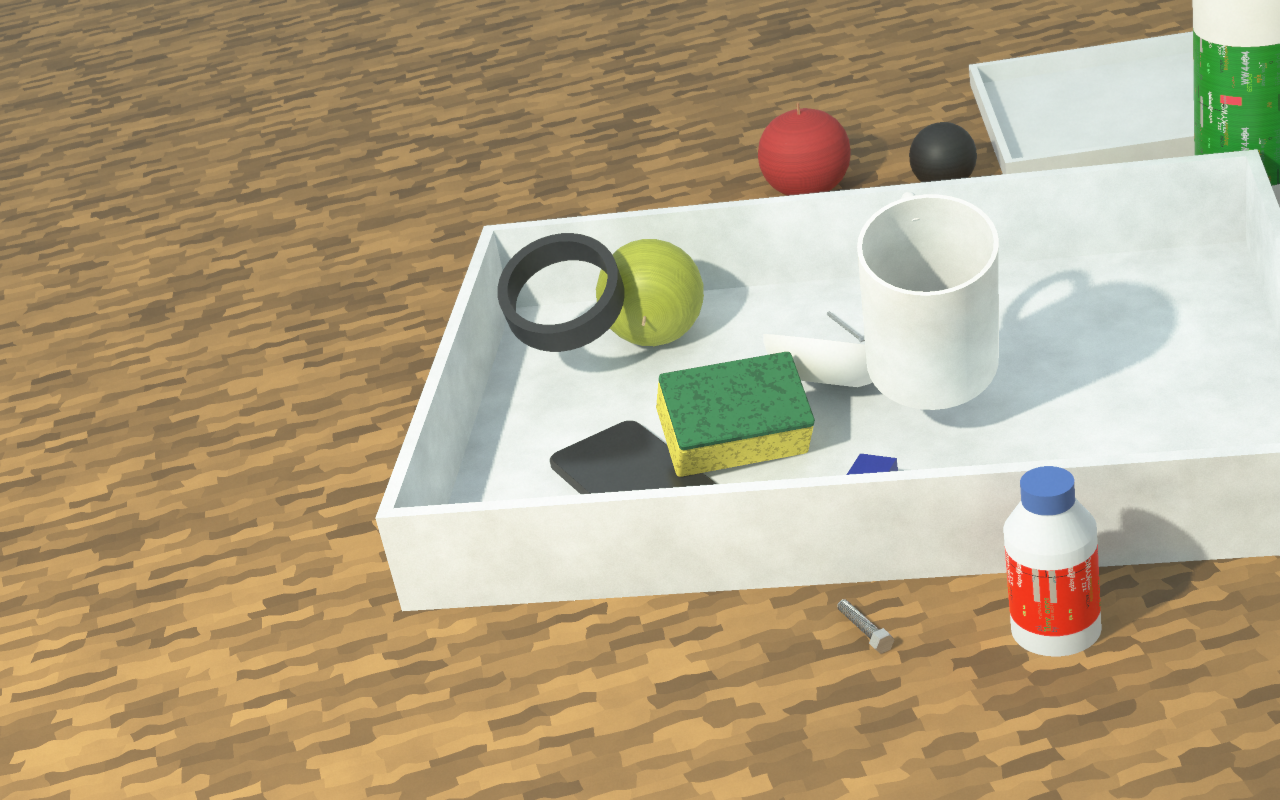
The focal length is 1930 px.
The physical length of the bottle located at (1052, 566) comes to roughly 0.1 meters.
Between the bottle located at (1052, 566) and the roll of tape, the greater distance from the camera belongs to the roll of tape.
